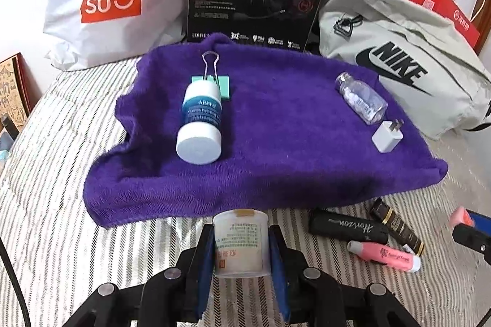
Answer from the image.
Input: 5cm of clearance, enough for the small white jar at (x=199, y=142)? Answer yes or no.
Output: Yes
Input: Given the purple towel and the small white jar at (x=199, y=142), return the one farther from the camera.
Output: The purple towel
